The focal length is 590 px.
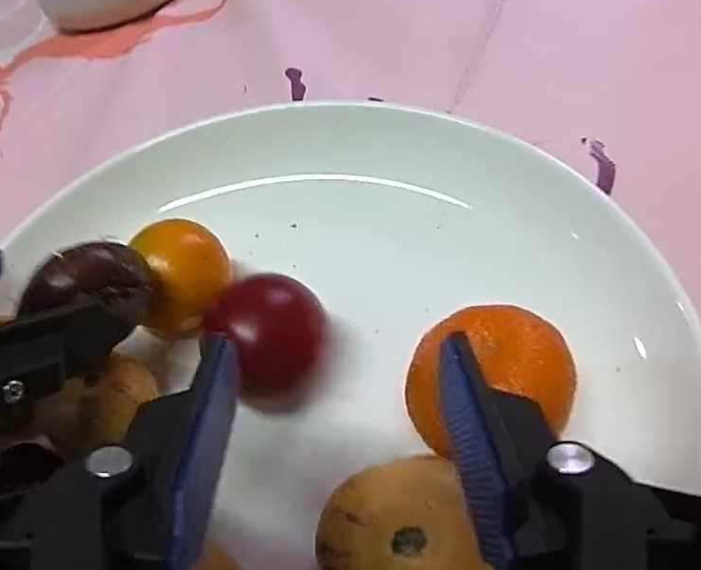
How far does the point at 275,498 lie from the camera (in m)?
0.168

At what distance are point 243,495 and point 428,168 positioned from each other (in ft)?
0.437

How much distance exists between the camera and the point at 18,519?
0.233 feet

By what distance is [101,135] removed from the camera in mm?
289

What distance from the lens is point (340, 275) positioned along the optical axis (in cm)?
21.2

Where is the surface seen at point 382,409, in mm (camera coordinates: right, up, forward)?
(10, -39, 181)

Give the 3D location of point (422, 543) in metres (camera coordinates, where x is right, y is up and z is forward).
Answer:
(0.016, -0.060, 0.124)

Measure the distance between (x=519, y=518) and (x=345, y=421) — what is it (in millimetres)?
111

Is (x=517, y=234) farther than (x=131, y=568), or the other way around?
(x=517, y=234)

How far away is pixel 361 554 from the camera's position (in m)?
0.126

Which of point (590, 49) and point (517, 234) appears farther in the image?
point (590, 49)

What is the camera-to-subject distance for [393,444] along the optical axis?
0.569 ft

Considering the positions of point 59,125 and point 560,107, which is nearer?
point 560,107

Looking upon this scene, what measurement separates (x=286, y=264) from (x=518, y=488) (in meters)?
0.154

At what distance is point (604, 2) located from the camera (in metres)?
0.310

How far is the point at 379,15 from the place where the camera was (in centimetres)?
32.6

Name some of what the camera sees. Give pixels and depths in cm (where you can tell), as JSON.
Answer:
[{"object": "orange", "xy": [502, 371]}, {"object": "red plum", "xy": [269, 337], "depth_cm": 16.3}, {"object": "plate", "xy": [397, 180], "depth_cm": 22.1}]

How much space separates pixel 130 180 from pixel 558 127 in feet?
0.631
